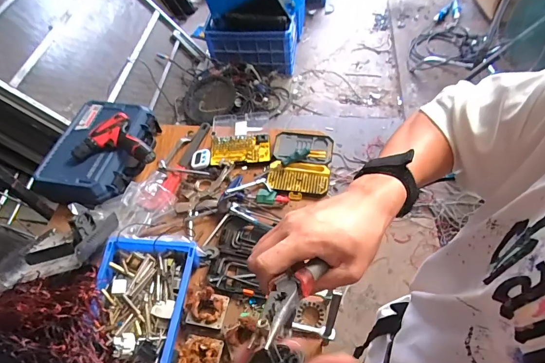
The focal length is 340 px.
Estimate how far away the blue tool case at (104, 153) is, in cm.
104.1
